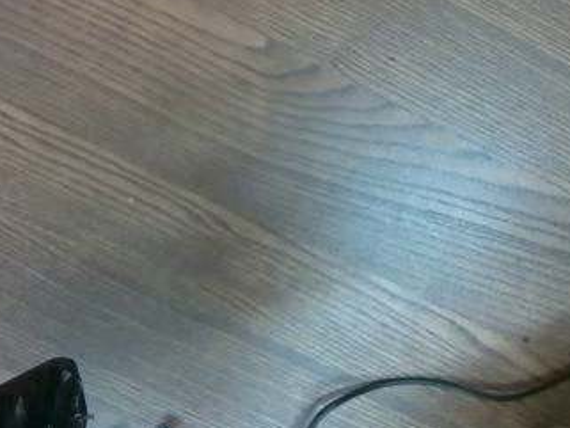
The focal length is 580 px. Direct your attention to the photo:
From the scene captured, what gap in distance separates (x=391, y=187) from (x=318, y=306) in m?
0.10

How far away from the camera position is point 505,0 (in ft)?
1.36

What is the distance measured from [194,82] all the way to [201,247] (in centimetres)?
11.6

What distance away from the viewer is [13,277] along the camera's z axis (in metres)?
0.42

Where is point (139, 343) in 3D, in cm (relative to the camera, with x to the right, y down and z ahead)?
(-9.8, 8.9, 42.2)

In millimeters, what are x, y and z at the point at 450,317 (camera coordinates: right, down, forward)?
(123, 77, 420)

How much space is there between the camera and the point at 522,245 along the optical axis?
0.42m

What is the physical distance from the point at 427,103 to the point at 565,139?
0.369 ft

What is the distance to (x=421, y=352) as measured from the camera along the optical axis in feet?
1.38

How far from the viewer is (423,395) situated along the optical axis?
1.382 ft

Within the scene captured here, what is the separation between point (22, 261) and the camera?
422 mm

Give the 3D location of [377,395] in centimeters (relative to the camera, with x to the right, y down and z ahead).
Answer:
(6.8, 13.2, 42.1)

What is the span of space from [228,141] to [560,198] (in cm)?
25.3

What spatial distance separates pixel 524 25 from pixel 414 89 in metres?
0.10

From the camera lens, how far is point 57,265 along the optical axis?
42.2 centimetres

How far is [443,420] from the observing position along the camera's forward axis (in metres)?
0.42

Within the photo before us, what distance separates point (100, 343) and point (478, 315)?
27.0cm

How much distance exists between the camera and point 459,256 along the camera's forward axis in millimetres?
419
